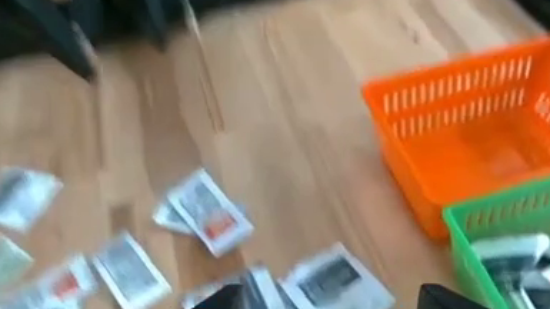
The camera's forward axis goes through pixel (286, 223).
- Quick one: the white printed packet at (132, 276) relative to the gripper fingertips, in millimeters, axes x forward, y left, z up?
= (197, 117, -18)
